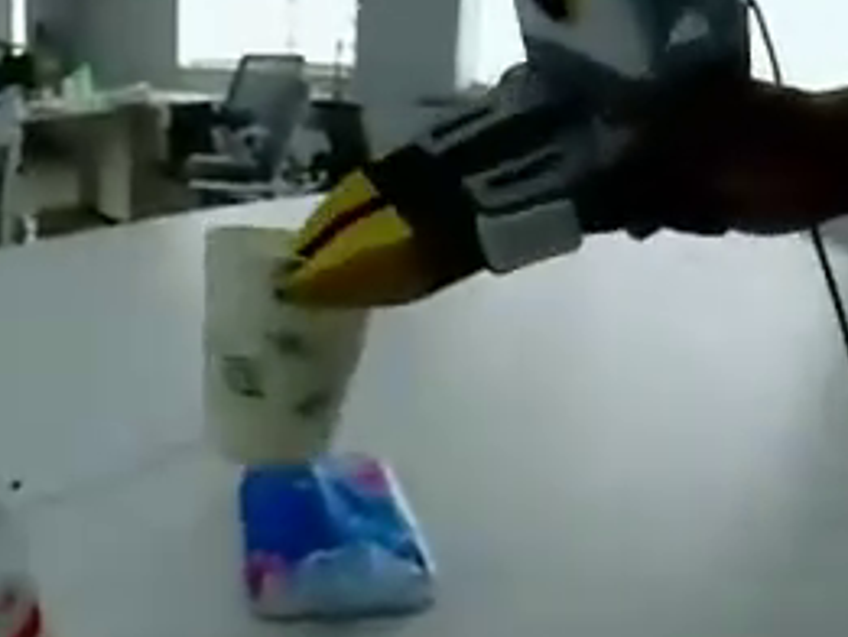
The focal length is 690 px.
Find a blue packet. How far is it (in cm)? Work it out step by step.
Position in the image: (333, 547)
Edge pixels: (246, 541), (418, 532)
Size in pixels = √((418 - 246)² + (541 - 532)²) = 172 px
Real size ≈ 9.9 cm
Depth = focal length · real size / size in pixels = 690 · 9.9 / 172 = 39.7 cm
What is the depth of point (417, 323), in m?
0.69
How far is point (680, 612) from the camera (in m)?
0.35
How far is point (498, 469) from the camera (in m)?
0.47
